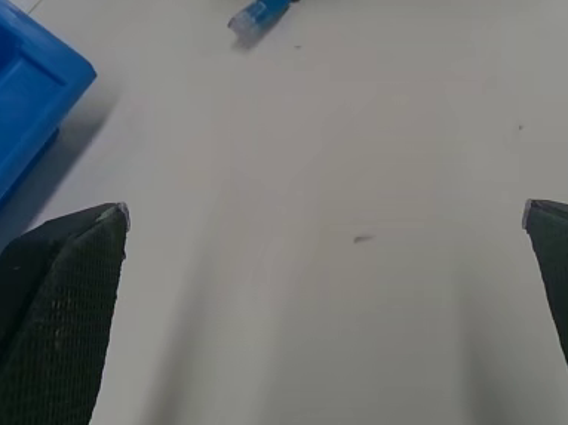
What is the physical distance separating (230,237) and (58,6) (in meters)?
0.209

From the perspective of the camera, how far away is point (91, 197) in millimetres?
215

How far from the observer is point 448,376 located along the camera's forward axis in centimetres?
14.8

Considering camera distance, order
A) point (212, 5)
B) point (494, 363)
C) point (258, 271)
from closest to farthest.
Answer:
point (494, 363) → point (258, 271) → point (212, 5)

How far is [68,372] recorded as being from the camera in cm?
7.6

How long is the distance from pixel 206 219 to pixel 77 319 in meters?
0.119

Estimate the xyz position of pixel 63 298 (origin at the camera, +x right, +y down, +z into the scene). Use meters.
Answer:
(-0.028, 0.011, 0.075)

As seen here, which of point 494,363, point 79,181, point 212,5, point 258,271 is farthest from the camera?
point 212,5

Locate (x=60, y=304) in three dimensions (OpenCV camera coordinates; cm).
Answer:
(-2.8, 1.1, 7.4)

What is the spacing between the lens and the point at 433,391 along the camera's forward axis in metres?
0.147

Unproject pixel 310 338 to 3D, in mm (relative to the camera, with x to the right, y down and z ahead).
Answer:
(7, 35, 164)

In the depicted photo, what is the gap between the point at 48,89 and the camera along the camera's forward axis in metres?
0.191

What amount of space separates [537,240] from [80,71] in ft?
0.520

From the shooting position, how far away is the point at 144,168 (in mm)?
220

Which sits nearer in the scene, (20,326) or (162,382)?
(20,326)

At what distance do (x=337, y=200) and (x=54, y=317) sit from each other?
130 mm

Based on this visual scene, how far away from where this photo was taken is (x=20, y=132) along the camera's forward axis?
0.182 m

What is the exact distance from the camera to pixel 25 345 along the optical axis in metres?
0.065

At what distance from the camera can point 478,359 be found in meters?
0.149

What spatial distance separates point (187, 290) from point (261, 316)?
2.6 centimetres

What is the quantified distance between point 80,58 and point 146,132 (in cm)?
4.2

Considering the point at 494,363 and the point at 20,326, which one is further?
the point at 494,363
